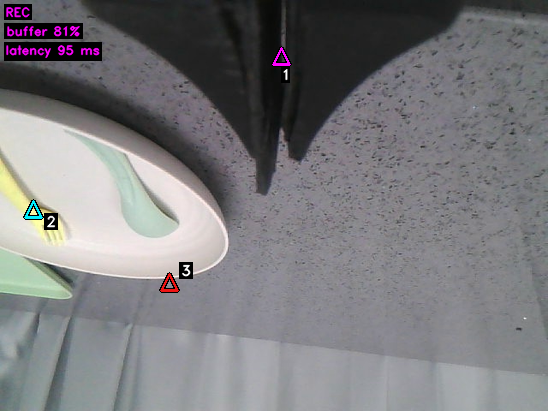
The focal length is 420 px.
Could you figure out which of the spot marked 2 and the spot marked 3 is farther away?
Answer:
spot marked 3
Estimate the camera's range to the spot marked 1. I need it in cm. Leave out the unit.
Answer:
10.7
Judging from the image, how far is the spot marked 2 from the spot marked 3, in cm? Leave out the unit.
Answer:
19.9
